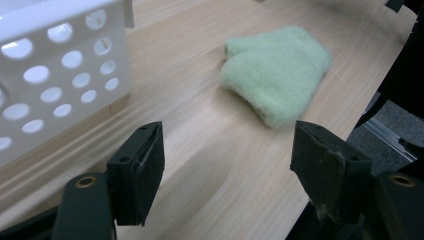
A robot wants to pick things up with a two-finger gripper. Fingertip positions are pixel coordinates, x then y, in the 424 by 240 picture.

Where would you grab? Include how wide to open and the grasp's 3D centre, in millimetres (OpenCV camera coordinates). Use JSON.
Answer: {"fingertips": [[247, 35], [321, 98]], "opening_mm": 88, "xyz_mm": [63, -49, 195]}

